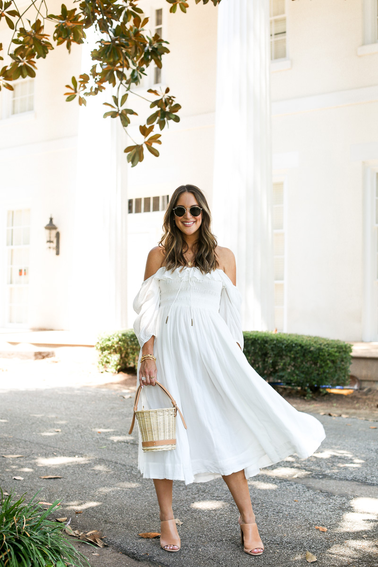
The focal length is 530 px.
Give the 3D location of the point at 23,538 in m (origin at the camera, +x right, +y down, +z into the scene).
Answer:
(-0.63, 0.98, 2.03)

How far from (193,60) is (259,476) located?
904 cm

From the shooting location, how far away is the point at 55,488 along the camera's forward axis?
3.41 m

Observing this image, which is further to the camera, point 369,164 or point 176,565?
point 369,164

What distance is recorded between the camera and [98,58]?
3291 mm

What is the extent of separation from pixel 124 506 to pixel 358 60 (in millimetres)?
8497

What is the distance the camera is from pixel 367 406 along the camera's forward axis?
6469mm

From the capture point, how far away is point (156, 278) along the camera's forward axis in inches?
113

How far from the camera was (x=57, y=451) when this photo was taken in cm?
425

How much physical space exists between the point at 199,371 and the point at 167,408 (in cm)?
25

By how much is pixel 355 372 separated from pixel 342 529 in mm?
5051

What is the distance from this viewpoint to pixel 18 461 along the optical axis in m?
3.96

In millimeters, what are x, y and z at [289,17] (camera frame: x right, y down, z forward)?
(1843, -4886, 9727)

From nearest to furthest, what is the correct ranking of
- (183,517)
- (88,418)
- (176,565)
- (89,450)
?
(176,565) → (183,517) → (89,450) → (88,418)

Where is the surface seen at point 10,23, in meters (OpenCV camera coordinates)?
(-1.14, -1.66, 3.39)

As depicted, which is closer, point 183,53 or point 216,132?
point 216,132

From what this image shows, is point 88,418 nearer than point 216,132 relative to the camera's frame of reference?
Yes

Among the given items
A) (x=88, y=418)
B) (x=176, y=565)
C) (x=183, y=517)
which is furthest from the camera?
(x=88, y=418)

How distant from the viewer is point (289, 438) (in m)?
2.60

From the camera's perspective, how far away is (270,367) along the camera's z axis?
6.77 meters

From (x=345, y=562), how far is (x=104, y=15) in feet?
10.9

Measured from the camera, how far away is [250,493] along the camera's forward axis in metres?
3.45

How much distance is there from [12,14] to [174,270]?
6.38 feet
